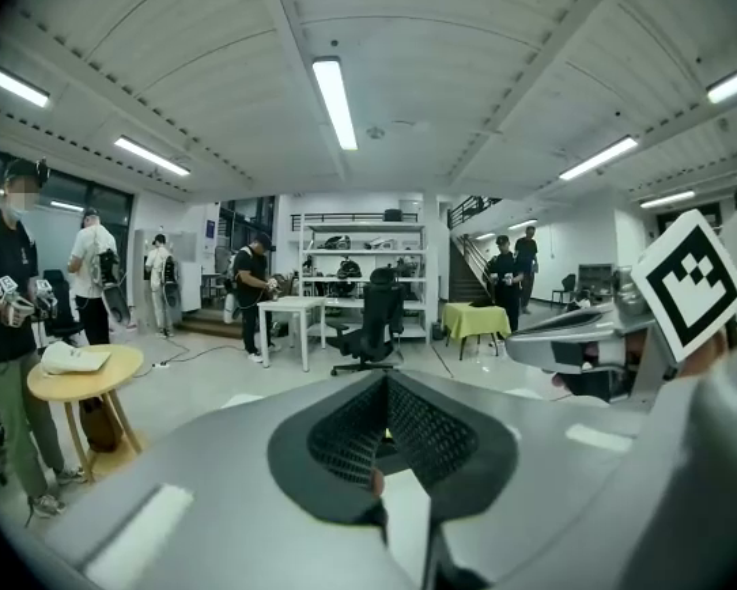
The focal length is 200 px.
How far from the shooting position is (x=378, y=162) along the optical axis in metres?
2.992

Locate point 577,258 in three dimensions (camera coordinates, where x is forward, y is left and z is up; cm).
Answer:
(352.9, -507.1, 75.8)

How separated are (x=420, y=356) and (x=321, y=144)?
3.326 m

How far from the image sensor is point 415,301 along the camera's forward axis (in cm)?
382.9

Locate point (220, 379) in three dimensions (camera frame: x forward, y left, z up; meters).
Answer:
(1.932, 1.584, -0.935)

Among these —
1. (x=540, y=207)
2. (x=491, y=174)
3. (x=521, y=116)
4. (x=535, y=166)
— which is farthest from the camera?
(x=540, y=207)

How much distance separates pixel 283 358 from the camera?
104.14 inches

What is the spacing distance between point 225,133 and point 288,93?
1.224 meters

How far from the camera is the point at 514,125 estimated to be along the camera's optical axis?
1.641 m

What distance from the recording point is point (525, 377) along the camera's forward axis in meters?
1.879

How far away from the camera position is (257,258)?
93.76 inches

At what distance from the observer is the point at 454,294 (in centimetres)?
579.6

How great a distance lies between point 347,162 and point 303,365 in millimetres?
3105

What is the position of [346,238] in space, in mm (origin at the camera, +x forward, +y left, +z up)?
(3176, 365, 891)

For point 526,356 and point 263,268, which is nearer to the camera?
point 526,356

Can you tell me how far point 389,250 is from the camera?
10.183 feet

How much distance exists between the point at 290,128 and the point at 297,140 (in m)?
0.283

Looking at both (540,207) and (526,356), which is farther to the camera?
(540,207)

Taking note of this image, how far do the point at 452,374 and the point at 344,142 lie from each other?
290.0 cm

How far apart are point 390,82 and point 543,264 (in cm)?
601.6

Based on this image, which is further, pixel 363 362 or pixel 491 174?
pixel 491 174

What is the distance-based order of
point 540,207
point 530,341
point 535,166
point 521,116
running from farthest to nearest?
point 540,207 → point 535,166 → point 521,116 → point 530,341

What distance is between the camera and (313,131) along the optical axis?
2.156 meters
